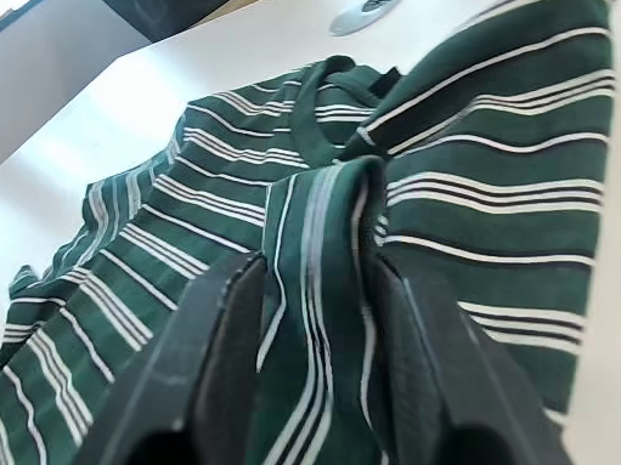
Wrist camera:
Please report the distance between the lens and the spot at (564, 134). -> 122 millimetres
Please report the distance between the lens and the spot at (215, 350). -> 61 millimetres
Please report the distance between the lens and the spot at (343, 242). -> 93 millimetres
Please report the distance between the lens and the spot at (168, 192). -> 247 millimetres
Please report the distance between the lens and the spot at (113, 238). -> 249 millimetres
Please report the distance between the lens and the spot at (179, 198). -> 240 millimetres
